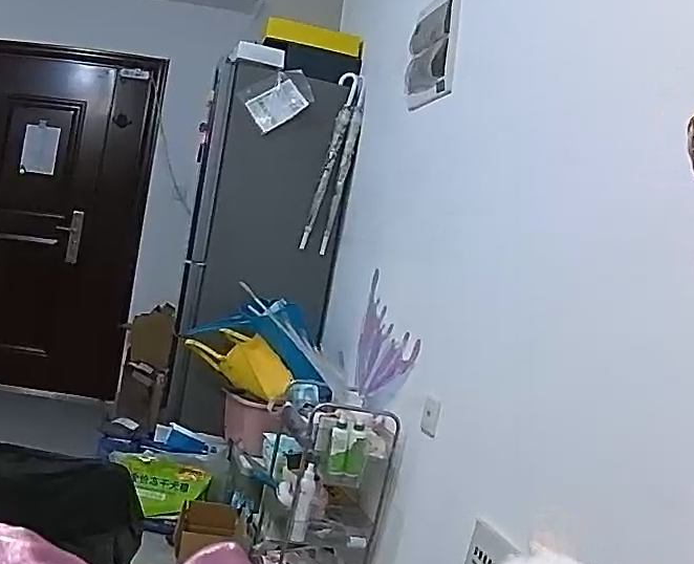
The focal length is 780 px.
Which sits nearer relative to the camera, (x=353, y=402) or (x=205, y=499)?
(x=353, y=402)

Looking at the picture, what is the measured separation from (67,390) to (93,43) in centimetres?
217.4

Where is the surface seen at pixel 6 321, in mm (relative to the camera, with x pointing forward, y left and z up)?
(4445, 2047, -198)

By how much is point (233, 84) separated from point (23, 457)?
7.014 feet

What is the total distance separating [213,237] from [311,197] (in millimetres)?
420

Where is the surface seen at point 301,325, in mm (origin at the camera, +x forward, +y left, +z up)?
(2813, 164, -156)

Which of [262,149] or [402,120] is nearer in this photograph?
[402,120]

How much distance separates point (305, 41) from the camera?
318.6 centimetres

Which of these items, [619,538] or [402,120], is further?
[402,120]

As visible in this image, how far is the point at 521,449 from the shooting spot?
4.896 ft

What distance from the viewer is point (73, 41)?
445.1cm

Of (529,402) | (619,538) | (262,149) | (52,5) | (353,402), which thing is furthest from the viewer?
(52,5)

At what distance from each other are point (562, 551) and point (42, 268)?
394.4 cm

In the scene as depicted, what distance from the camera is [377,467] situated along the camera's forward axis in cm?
208.1

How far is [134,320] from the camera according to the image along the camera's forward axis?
4431 mm

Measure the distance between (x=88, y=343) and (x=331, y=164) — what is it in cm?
228.0

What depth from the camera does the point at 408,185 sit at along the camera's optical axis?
2423 mm

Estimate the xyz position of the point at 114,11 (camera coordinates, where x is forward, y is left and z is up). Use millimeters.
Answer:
(4496, 1319, 1714)

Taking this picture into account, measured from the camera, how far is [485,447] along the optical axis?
5.352 ft

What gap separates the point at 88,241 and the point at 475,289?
10.809 feet

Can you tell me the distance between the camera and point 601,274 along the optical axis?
4.440 feet

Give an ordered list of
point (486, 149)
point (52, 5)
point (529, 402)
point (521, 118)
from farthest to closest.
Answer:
point (52, 5) → point (486, 149) → point (521, 118) → point (529, 402)

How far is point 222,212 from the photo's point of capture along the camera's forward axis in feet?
9.843
